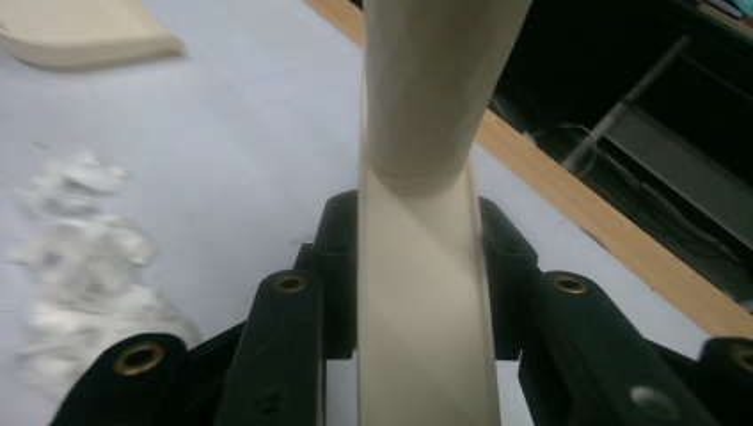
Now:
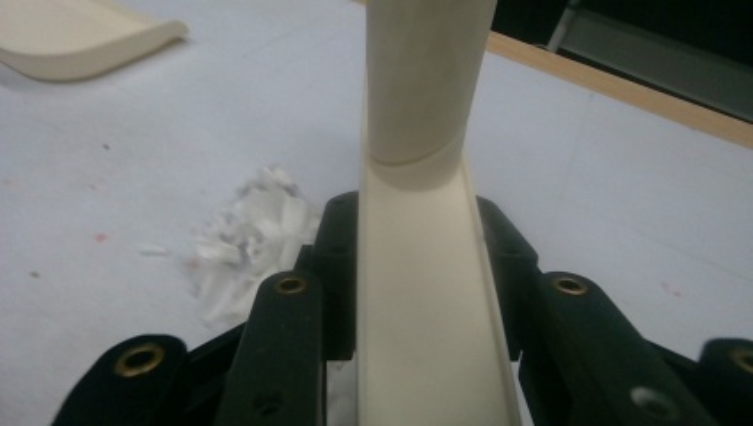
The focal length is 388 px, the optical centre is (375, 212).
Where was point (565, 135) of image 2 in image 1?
hidden
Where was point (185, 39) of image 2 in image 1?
[181, 53]
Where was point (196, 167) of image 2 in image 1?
[117, 191]
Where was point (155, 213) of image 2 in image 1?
[50, 228]
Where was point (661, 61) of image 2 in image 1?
[700, 180]
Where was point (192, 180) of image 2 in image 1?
[106, 203]
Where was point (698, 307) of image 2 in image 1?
out of view
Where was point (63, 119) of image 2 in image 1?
[18, 106]
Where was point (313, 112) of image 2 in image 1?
[263, 163]
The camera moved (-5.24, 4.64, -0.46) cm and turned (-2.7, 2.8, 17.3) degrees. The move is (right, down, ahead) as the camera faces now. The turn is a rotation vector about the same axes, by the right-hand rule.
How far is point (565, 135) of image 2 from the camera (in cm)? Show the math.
Match in image 1: hidden, so can't triangulate
Depth ≈ 27.3 cm
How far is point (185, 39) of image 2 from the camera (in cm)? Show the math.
Match in image 1: (181, 53)
Lens distortion: small
Without the rotation = (181, 53) rotated by (2.7, -2.8, -17.3) degrees = (110, 98)
Disparity in x = 110 - 185 = -75 px
Pixels from centre = 110 - 375 = -265 px
Depth = (focal length * move right - pixels from centre * move ahead) / disparity = (388 * (-5.24) - (-265) * (-0.46)) / (-75) = (-2033.12 - 121.9) / (-75) = -2155.02 / (-75) = 28.7 cm
